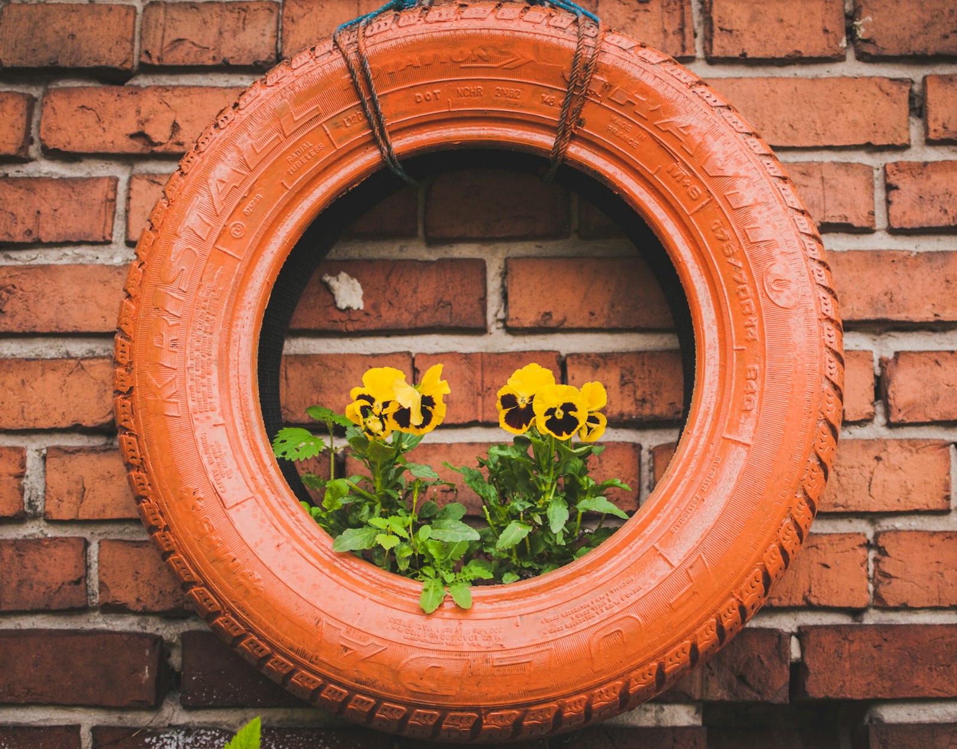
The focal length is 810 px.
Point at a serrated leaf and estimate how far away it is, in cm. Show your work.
Location: (600, 507)
Edges: (579, 502), (627, 514)
Size in pixels = √((627 − 579)² + (514 − 502)²) = 49 px
Real size ≈ 3.7 cm
Depth = focal length × real size ÷ size in pixels = 810 × 3.7 ÷ 49 = 61.2 cm
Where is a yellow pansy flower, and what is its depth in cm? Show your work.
Location: (521, 397)
Edges: (505, 430), (539, 364)
Size in pixels = √((539 − 505)² + (430 − 364)²) = 74 px
Real size ≈ 5.4 cm
Depth = focal length × real size ÷ size in pixels = 810 × 5.4 ÷ 74 = 59.1 cm
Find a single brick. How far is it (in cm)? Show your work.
Location: (128, 117)
Edges: (40, 124), (241, 92)
Size in pixels = √((241 − 40)² + (124 − 92)²) = 204 px
Real size ≈ 18.7 cm
Depth = focal length × real size ÷ size in pixels = 810 × 18.7 ÷ 204 = 74.2 cm
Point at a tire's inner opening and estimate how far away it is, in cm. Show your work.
Location: (423, 172)
Edges: (270, 299), (645, 226)
Size in pixels = √((645 − 270)² + (299 − 226)²) = 382 px
Real size ≈ 32.2 cm
Depth = focal length × real size ÷ size in pixels = 810 × 32.2 ÷ 382 = 68.3 cm
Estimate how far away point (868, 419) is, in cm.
71.9
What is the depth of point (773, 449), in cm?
58.9
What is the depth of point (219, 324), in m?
0.614
